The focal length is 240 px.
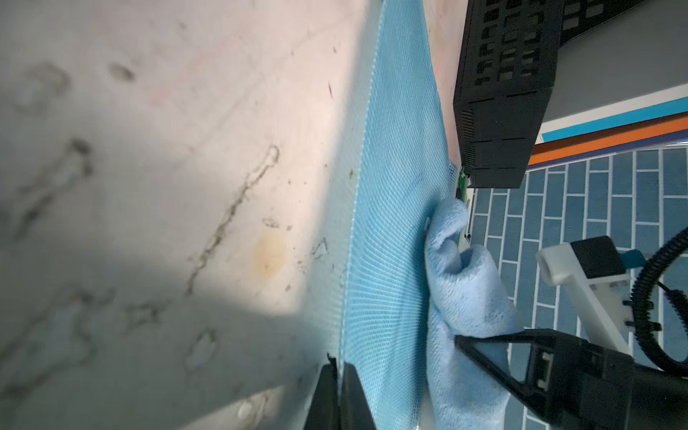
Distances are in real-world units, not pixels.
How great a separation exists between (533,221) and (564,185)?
11.2 centimetres

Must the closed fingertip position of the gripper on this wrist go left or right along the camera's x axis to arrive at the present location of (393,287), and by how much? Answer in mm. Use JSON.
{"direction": "right", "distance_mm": 35}

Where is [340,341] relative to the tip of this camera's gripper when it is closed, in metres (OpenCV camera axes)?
(0.002, -0.008, 0.003)

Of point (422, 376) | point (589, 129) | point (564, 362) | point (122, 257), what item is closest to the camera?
point (122, 257)

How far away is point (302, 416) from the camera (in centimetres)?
9.2

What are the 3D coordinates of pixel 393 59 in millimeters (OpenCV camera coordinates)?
(27, -75, 113)

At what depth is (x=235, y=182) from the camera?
0.194 ft

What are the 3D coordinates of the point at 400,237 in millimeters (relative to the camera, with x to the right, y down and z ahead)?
(41, 5, 153)

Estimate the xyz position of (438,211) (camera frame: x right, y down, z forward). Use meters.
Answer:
(0.086, -0.014, 0.204)

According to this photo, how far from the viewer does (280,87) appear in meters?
0.07

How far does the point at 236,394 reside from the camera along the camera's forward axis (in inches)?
2.55

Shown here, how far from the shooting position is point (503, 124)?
0.966 feet

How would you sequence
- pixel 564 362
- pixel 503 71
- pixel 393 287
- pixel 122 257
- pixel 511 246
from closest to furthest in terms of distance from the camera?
pixel 122 257 < pixel 393 287 < pixel 564 362 < pixel 503 71 < pixel 511 246

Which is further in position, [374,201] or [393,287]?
[393,287]

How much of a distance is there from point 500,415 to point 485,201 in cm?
64.2

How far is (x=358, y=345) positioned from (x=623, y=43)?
0.43 m

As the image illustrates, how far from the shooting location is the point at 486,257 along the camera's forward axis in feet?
0.67

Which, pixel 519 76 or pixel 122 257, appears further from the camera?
pixel 519 76

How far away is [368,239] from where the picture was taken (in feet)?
0.38

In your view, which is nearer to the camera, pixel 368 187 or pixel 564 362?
pixel 368 187

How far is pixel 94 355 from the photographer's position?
4.1 cm

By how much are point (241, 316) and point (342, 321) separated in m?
0.05

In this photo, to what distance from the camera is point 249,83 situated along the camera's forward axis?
59 mm

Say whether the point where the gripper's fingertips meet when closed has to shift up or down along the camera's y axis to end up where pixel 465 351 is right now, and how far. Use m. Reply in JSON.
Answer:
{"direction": "down", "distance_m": 0.049}

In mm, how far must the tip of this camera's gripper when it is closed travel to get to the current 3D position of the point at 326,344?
9

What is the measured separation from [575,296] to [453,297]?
10.4cm

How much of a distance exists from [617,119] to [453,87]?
190 mm
